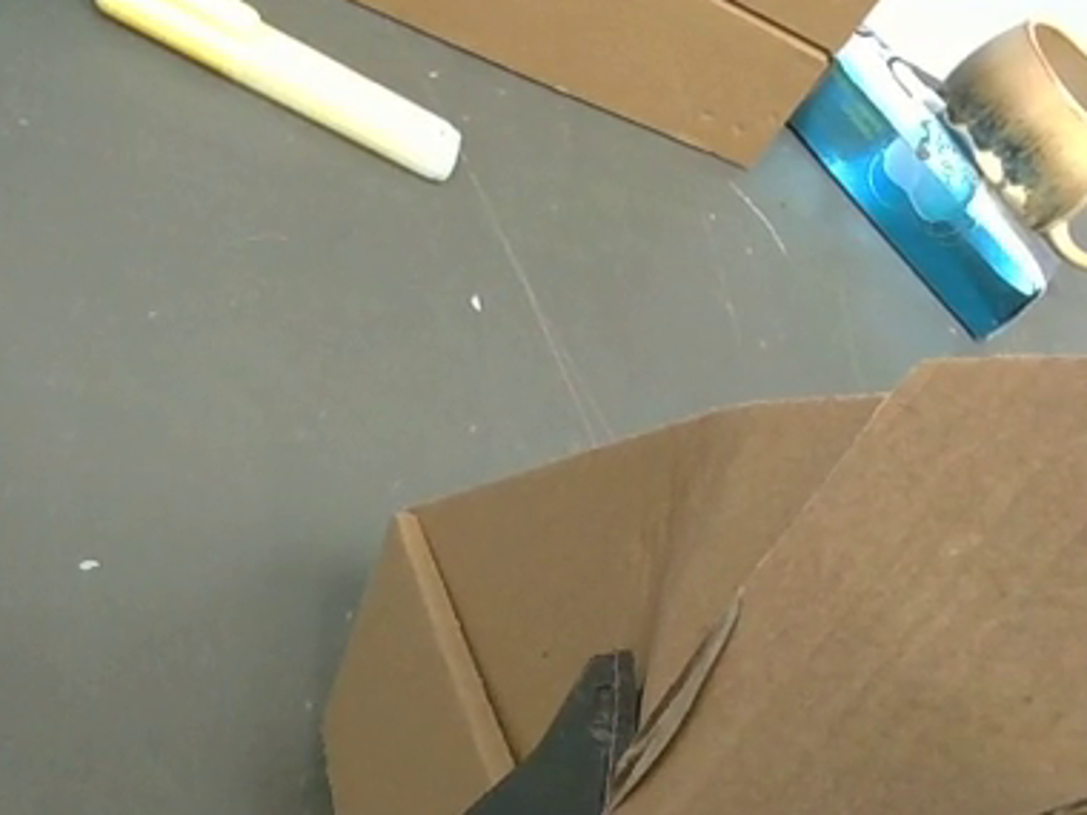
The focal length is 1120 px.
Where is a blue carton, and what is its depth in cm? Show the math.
Position in the image: (868, 124)
Edge pixels: (878, 226), (965, 151)
Apparent size = √((965 − 878)² + (226 − 151)²) = 115 px
True size ≈ 5.4 cm
Depth = focal length × true size ÷ apparent size = 1120 × 5.4 ÷ 115 = 52.6 cm
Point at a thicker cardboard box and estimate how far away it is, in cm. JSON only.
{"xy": [1008, 633], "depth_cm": 8.0}
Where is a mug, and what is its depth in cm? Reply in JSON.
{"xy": [1045, 127], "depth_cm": 54.9}
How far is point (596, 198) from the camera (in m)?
0.437
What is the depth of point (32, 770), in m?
0.232
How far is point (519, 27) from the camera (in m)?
0.429
